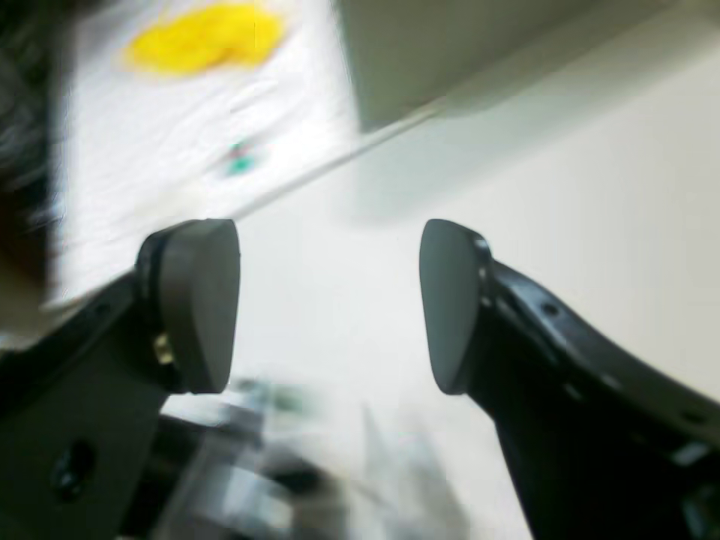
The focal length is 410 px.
Give the depth of the spot at pixel [301, 256] relative to the camera. Roughly is fine. Tell me briefly. Roughly 37 centimeters from the viewpoint.
Next: the spot at pixel [254, 260] or the spot at pixel [390, 314], which is closer to the camera? Tell me briefly. It's the spot at pixel [390, 314].
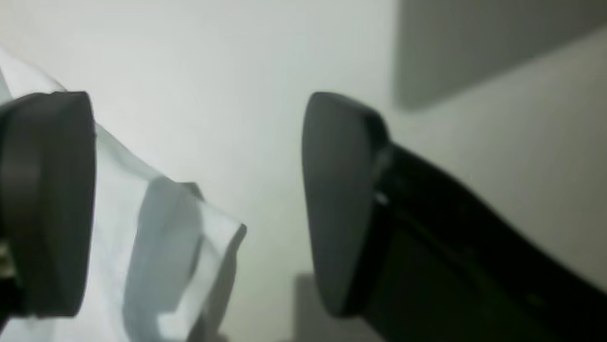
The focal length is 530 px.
Give the depth of the spot at pixel [580, 193] relative to the camera. Roughly is fine. Tell me briefly. Roughly 21 centimeters from the viewpoint.
